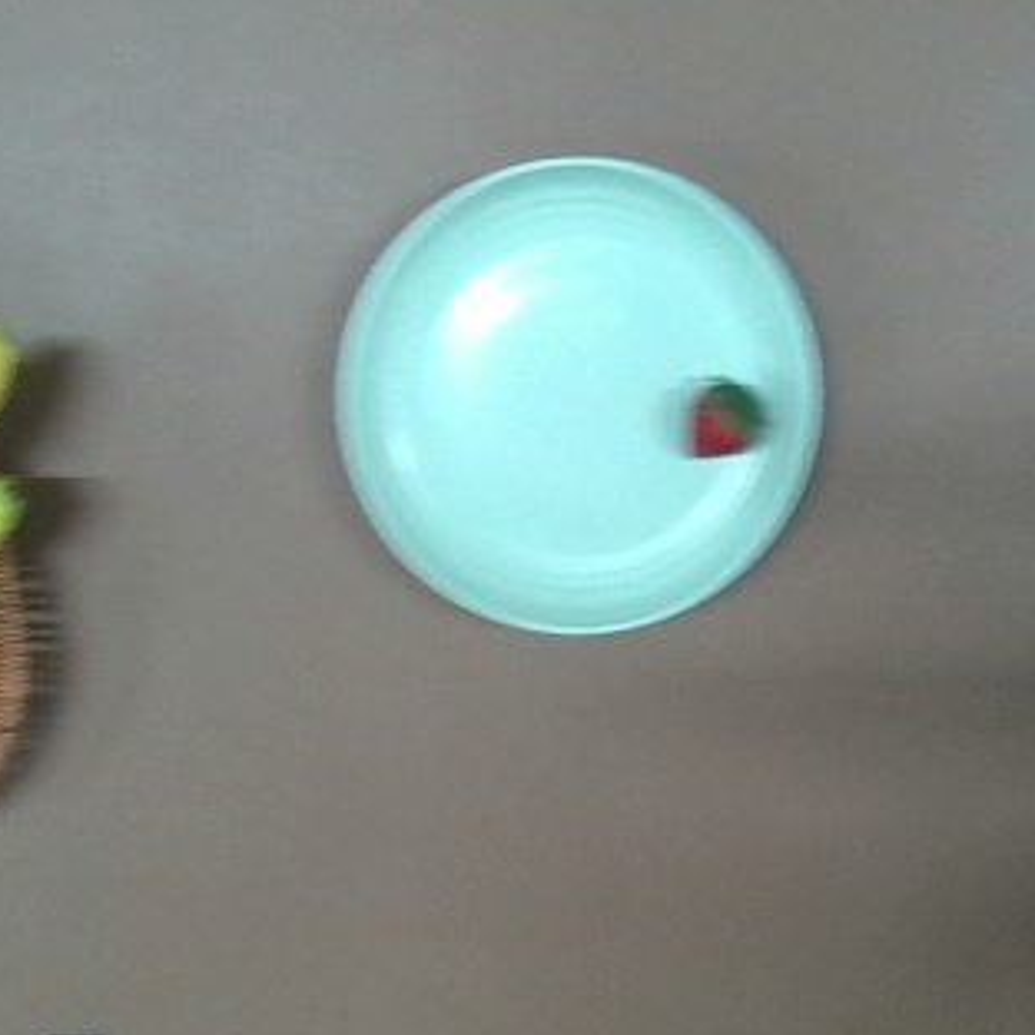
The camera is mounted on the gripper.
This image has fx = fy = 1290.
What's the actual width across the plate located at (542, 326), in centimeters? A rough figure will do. 20 centimeters.
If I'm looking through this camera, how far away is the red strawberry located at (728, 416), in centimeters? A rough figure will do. 54 centimeters.
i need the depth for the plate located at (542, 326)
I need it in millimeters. 550 millimeters.
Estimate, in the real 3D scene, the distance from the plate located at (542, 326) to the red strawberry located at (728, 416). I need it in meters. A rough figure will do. 0.09 meters.
